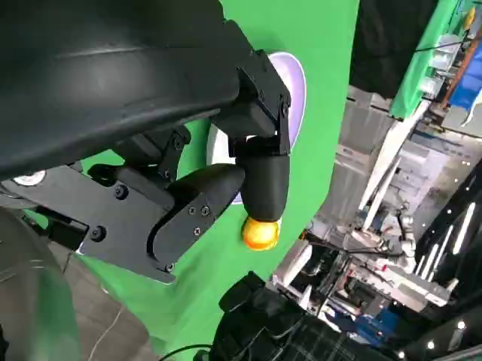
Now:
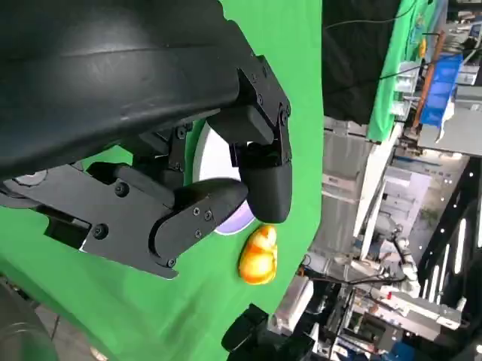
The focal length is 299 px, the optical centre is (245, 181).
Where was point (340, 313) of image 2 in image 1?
[333, 278]
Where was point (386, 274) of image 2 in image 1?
[384, 248]
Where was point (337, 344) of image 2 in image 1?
[326, 304]
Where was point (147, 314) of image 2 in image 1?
hidden
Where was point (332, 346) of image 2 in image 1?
[321, 306]
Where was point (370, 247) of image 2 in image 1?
[374, 219]
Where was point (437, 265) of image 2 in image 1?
[436, 244]
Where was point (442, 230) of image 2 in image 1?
[449, 211]
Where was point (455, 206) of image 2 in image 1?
[467, 189]
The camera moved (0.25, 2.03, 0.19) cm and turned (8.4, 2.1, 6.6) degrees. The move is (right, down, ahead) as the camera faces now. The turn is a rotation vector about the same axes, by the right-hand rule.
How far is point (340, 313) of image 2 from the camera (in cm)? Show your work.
In image 1: (333, 278)
Lens distortion: small
With the camera's turn undone = (333, 278) rotated by (-8.4, -2.1, -6.6) degrees = (340, 317)
Shift in y = 317 - 313 = 4 px, too small to triangulate
Depth ~ 324.3 cm
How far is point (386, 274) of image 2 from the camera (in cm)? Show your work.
In image 1: (384, 248)
Lens distortion: small
With the camera's turn undone = (384, 248) rotated by (-8.4, -2.1, -6.6) degrees = (386, 278)
Shift in y = 278 - 274 = 4 px, too small to triangulate
Depth ~ 288.3 cm
